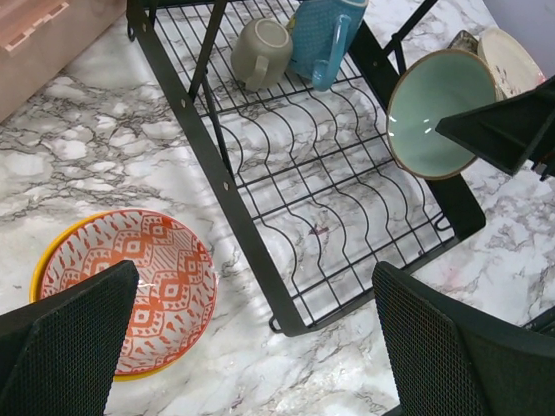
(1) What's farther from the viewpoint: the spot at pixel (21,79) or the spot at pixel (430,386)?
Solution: the spot at pixel (21,79)
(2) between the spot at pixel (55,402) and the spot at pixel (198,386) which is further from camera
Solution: the spot at pixel (198,386)
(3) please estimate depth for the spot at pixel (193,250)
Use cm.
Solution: around 30.5 cm
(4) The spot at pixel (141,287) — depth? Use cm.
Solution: around 31.7 cm
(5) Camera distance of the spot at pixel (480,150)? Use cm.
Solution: around 33.2 cm
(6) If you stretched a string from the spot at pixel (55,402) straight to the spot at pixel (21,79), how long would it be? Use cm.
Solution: around 35.0 cm
